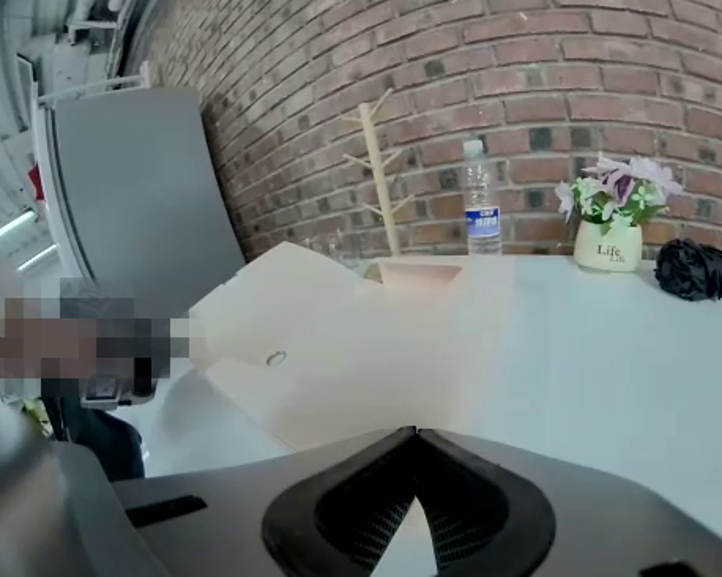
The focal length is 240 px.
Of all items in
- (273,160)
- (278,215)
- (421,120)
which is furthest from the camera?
(278,215)

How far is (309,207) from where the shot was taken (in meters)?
0.719

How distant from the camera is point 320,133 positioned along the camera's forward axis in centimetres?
58.6

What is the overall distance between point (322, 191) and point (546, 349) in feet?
2.155

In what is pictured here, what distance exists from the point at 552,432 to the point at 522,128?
49.8 centimetres

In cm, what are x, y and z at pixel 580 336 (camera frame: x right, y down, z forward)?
(24.2, 5.0, 18.8)

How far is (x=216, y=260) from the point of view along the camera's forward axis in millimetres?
835

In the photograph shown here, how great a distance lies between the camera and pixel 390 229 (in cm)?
48.7

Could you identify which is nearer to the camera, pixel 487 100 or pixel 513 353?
pixel 513 353

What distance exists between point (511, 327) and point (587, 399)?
0.129m

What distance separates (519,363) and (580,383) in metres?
0.064

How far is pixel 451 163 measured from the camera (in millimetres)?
447

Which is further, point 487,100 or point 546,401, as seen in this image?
point 487,100

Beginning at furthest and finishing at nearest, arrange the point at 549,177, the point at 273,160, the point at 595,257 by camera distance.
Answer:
the point at 273,160 → the point at 549,177 → the point at 595,257

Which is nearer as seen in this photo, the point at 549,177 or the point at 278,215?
the point at 549,177

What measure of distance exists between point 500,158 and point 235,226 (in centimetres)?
100.3

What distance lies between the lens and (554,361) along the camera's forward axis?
178 mm

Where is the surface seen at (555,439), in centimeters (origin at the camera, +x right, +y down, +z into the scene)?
(14.1, 11.4, 11.7)

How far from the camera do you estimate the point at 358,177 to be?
1.921ft

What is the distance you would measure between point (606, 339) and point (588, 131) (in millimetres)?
390

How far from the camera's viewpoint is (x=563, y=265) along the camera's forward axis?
1.085 feet

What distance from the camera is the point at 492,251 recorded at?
37.9cm

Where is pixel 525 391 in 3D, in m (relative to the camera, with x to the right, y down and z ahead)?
(0.146, 0.093, 0.167)
